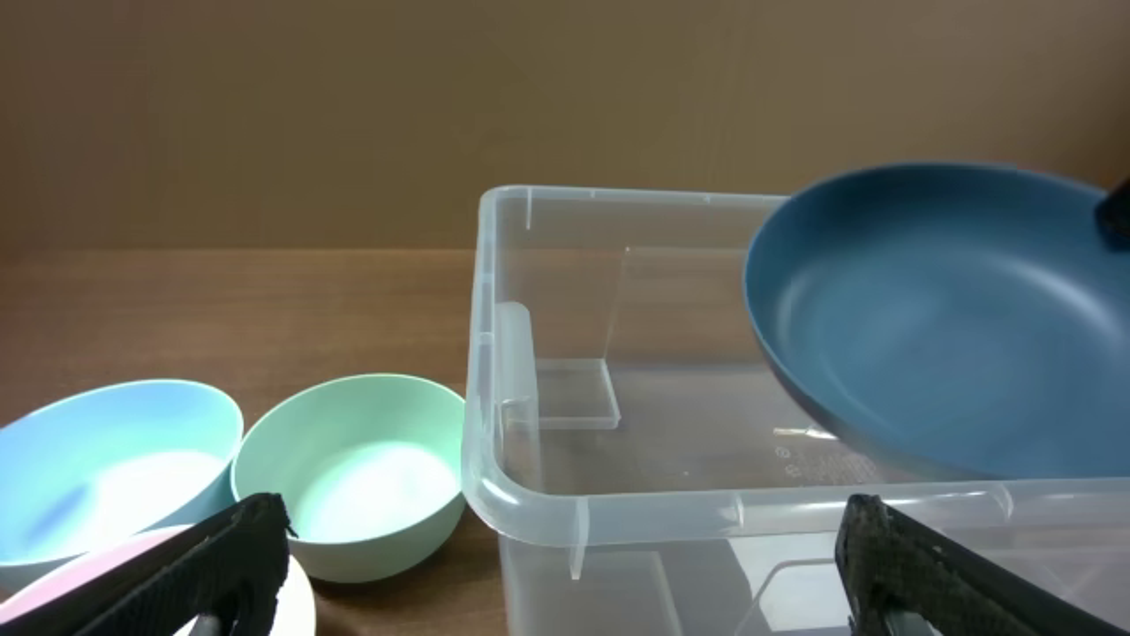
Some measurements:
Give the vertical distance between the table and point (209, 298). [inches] 0.0 in
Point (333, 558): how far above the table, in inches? 1.4 in
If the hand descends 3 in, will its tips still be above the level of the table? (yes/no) Yes
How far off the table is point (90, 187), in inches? 2.5 in
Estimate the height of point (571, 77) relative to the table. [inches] 7.0 in
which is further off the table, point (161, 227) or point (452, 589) Point (161, 227)
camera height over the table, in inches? 9.9 in
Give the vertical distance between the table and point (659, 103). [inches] 6.2 in
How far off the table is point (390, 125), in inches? 5.0 in
